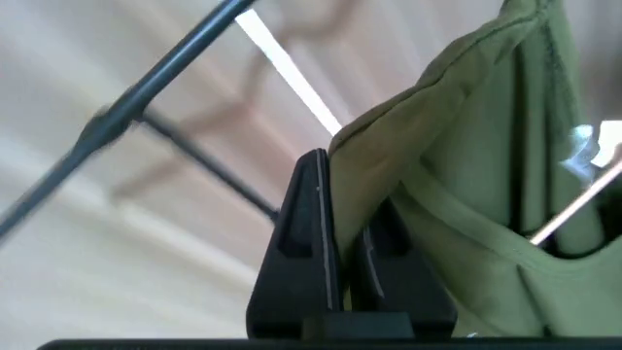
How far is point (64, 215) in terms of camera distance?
1.802 ft

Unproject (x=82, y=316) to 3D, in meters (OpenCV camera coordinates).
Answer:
(-0.512, 0.326, 0.707)

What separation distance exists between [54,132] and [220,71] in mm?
261

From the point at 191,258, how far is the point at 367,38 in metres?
0.60

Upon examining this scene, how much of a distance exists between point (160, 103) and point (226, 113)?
106 mm

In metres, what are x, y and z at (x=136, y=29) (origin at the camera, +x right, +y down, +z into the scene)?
(-0.235, -0.198, 0.430)

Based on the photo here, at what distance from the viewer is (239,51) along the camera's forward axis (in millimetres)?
487

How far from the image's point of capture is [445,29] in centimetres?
60.5

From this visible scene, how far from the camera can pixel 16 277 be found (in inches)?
22.96

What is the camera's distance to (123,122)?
34.3 centimetres

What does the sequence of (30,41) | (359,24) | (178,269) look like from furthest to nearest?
(178,269) > (359,24) > (30,41)

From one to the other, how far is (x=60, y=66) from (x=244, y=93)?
253 millimetres

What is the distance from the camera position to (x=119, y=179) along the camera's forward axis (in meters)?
0.55

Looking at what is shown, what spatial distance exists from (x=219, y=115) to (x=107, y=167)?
208mm

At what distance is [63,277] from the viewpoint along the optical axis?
2.044ft

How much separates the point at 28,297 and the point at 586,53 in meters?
1.26

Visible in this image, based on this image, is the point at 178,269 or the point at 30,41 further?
the point at 178,269

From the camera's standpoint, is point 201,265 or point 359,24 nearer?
point 359,24

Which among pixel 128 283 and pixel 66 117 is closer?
pixel 66 117

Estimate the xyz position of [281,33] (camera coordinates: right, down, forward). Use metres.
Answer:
(-0.040, -0.219, 0.490)

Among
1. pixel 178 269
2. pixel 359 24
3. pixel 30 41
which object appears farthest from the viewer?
pixel 178 269

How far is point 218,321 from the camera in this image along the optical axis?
0.92 meters

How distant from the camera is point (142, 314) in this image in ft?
2.57
